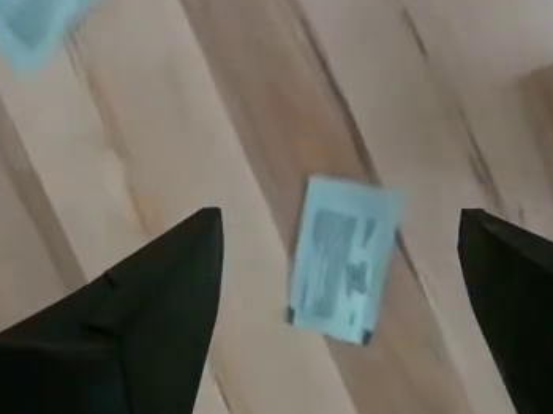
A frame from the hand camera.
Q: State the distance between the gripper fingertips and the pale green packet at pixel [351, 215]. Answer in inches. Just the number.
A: 3.0
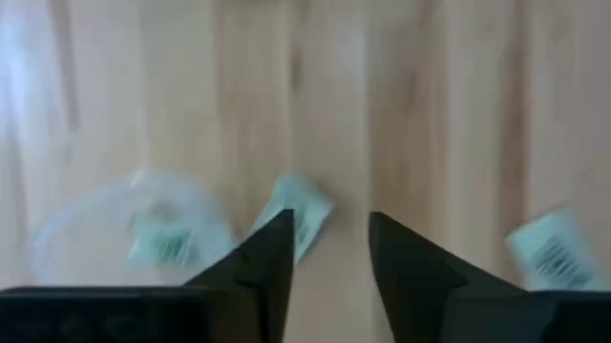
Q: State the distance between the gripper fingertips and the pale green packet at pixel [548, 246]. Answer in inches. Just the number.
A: 6.2
